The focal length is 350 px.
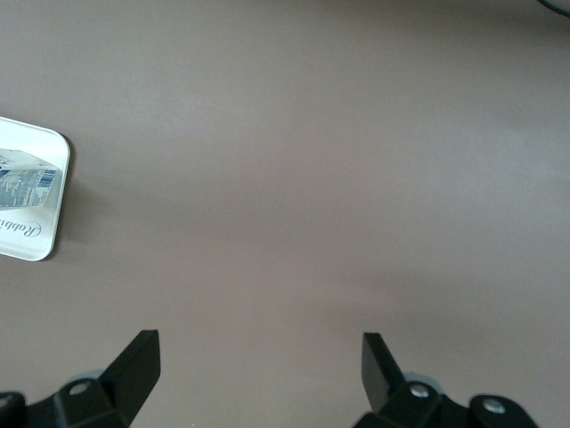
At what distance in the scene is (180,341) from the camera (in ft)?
1.966

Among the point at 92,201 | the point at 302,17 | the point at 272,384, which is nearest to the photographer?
the point at 302,17

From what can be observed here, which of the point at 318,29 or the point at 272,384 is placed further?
the point at 272,384

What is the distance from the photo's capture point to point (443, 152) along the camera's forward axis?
1.828 feet

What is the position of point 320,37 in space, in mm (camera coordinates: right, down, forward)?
(51, -277, 535)

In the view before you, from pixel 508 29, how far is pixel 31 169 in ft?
2.491

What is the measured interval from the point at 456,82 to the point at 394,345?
449mm

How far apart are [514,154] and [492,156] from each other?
37 millimetres

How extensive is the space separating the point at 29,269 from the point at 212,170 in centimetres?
36.0

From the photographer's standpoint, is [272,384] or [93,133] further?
[272,384]

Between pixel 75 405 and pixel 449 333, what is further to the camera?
pixel 449 333

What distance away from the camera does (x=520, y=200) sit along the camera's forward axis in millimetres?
567

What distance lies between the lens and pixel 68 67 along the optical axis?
21.32 inches

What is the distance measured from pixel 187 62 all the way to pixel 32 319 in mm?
513

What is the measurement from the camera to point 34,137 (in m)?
0.549

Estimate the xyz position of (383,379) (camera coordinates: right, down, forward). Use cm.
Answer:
(3.2, 5.5, 11.5)

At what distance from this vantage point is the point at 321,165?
1.838 ft

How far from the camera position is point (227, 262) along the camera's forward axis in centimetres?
58.1

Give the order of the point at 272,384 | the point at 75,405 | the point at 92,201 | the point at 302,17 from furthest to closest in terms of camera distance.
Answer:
the point at 272,384 → the point at 92,201 → the point at 302,17 → the point at 75,405

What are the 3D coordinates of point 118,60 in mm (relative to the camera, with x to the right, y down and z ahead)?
(-268, -245, 540)

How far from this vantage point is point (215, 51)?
538 millimetres

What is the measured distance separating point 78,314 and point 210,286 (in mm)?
237

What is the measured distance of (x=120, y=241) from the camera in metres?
0.577
